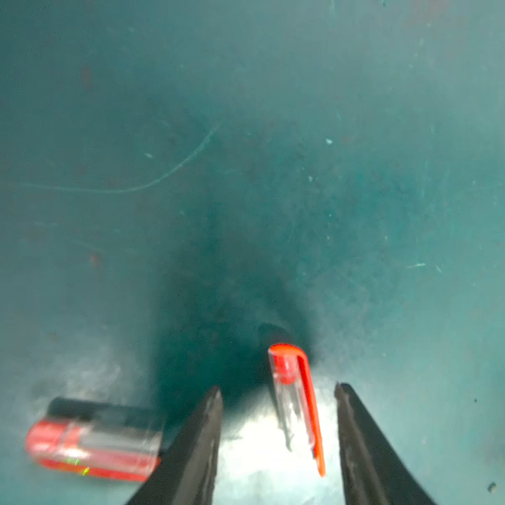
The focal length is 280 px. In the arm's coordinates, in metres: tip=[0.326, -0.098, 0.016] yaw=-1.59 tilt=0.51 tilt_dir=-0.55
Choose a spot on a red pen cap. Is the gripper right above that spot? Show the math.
Red pen cap: at (295, 393)
Where the gripper would land: (275, 398)
Error right in the image ~ 0.007 m
Error up in the image ~ 0.001 m
Image right, in the arm's axes = (cos(yaw), sin(yaw)) = (cos(-1.59), sin(-1.59)) = (-0.019, -1.000)
Image up, in the arm's axes = (-sin(yaw), cos(yaw)) = (1.000, -0.019)
Move = error right * image right + error up * image up = 0.007 * (-0.019, -1.000) + 0.001 * (1.000, -0.019) = (0.001, -0.007) m
Goal = tip + move = (0.326, -0.098) + (0.001, -0.007) = (0.327, -0.105) m
Distance to move = sqrt(0.001**2 + (-0.007)**2) = 0.007 m
Lined up (within 0.02 m)? 0.007 < 0.02, so yes
